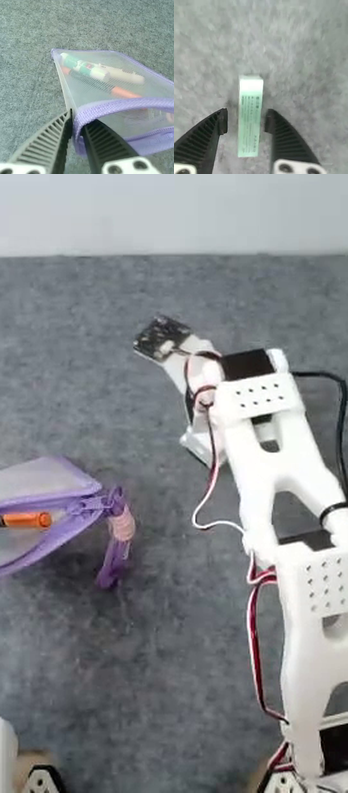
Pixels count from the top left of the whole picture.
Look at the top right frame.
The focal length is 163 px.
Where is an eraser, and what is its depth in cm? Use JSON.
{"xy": [250, 108], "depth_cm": 11.2}
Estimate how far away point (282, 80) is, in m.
0.130
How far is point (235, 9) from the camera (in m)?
0.113
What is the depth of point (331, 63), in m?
0.131
